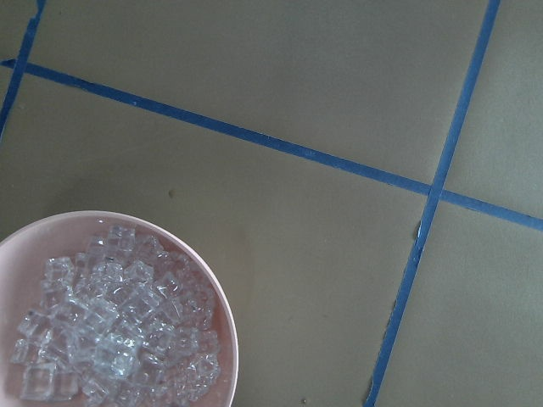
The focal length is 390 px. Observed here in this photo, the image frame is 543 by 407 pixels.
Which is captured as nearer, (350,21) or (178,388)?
(178,388)

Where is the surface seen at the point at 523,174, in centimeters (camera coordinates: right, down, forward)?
(23.2, -2.6, 36.3)

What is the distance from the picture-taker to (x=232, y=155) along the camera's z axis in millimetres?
365

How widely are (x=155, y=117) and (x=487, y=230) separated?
1.066ft

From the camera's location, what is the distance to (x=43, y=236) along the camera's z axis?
292 mm

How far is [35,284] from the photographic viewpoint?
1.068 feet

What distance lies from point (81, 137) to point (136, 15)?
0.125 metres

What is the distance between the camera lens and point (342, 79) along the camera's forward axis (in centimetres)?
36.4

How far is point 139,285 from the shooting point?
0.323m

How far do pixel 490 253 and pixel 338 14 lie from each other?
263 millimetres

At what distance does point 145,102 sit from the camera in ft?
1.197

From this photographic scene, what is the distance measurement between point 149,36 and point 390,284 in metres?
0.322

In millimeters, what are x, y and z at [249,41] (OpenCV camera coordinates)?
(-21, -149, 364)

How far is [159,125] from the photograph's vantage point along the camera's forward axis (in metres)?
0.365

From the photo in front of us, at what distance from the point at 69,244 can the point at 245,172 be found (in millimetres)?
160

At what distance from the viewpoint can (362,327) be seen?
1.193 ft

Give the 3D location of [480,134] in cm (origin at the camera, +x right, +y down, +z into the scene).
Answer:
(19.3, -6.3, 36.3)

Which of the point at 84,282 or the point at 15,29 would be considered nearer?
the point at 84,282

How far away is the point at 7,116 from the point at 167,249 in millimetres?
204

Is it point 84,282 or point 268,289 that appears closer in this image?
point 84,282

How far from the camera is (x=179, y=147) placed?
0.365 metres
